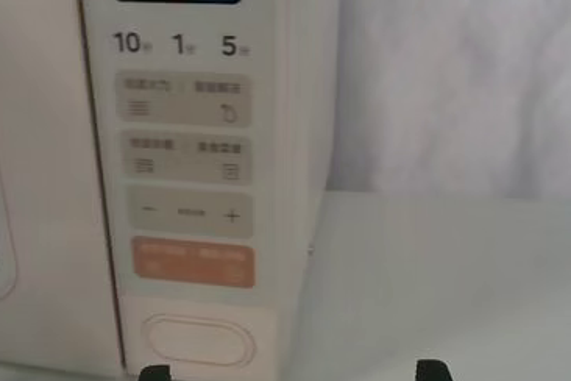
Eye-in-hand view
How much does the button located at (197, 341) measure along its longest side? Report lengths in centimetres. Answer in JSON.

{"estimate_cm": 5.4}

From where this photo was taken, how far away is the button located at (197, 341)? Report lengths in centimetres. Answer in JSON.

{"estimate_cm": 30.6}

